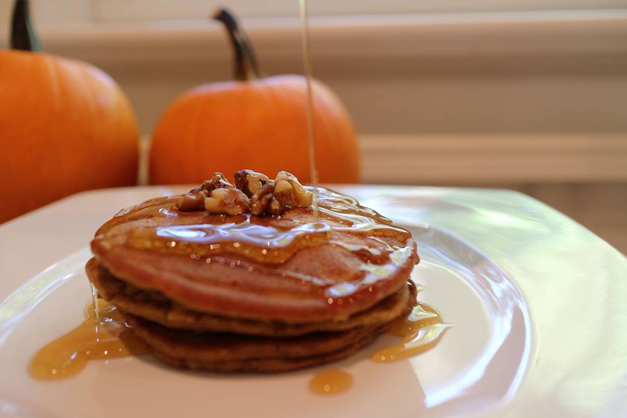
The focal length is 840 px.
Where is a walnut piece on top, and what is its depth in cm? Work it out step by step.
Location: (202, 193)
Edge pixels: (177, 209), (225, 178)
Size in the image = √((225 - 177)² + (209 - 178)²) = 57 px
Actual size ≈ 2.0 cm
Depth = focal length · actual size / size in the image = 840 · 2.0 / 57 = 29.5 cm
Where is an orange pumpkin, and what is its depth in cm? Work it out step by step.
Location: (252, 128)
Edge pixels: (154, 130), (352, 126)
Size in the image = √((352 - 154)² + (130 - 126)²) = 198 px
Actual size ≈ 11.4 cm
Depth = focal length · actual size / size in the image = 840 · 11.4 / 198 = 48.4 cm
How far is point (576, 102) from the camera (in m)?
0.600
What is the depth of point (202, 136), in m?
0.477
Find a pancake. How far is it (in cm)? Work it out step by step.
Location: (253, 275)
Edge pixels: (88, 272), (407, 277)
Size in the image = √((407 - 88)² + (277 - 272)²) = 319 px
Actual size ≈ 10.2 cm
Depth = focal length · actual size / size in the image = 840 · 10.2 / 319 = 26.9 cm
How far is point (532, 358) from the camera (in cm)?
25.7
